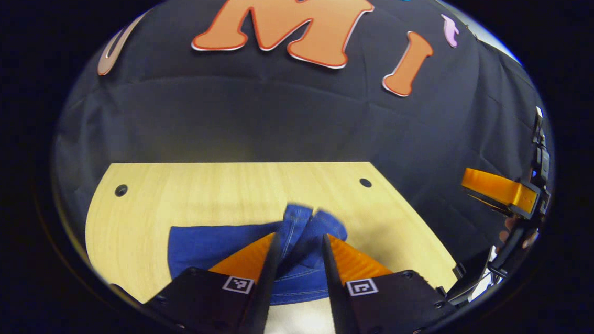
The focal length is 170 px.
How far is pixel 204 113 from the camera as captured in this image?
375 millimetres

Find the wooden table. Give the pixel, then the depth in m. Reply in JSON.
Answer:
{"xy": [204, 185], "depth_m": 0.475}

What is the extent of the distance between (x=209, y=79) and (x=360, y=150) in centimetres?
61.3

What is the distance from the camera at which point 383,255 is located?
35.6 cm

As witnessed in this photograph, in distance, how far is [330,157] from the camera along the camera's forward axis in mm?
648

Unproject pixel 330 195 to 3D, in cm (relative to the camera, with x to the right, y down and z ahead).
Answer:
(11.3, 10.7, 54.7)

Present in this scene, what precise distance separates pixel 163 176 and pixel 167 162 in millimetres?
56

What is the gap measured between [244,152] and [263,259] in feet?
1.551

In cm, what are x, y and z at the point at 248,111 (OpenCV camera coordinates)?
(-13.1, -16.7, 41.0)

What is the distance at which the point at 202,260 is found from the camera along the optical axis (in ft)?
0.834

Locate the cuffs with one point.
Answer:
(309, 226)

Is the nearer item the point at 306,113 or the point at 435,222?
the point at 306,113

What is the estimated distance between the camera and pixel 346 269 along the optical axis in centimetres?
8.3

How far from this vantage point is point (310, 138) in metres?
0.547

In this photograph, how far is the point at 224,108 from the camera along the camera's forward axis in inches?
15.09

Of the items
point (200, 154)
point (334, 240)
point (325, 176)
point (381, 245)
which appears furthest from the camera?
point (325, 176)

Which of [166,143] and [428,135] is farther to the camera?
[428,135]

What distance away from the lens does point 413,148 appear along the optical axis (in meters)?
0.729

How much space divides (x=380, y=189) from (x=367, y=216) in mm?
185
